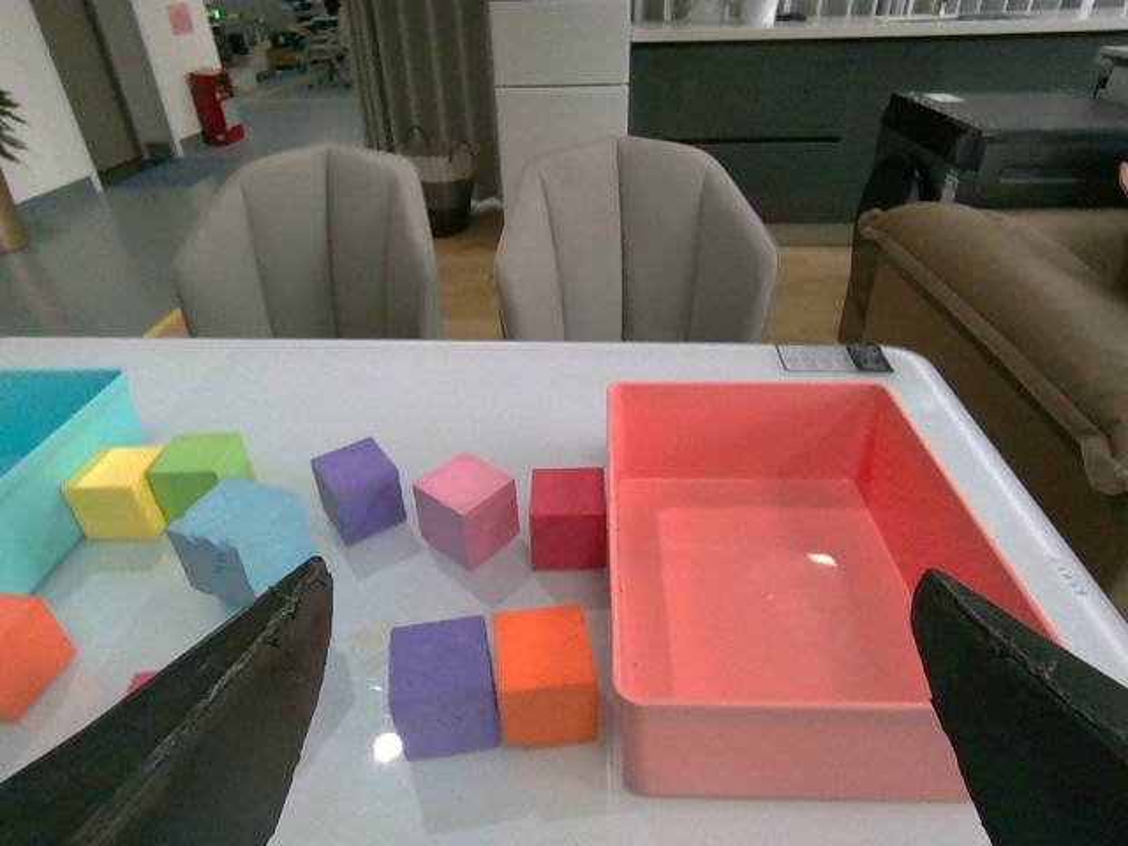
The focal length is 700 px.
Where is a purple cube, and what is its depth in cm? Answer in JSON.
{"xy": [443, 684], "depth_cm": 41.4}
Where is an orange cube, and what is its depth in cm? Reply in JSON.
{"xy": [549, 674], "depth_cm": 41.6}
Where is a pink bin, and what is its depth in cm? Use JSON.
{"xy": [795, 742], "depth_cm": 37.0}
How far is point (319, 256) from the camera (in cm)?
125.3
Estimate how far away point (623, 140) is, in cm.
123.0
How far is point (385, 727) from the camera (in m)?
0.458
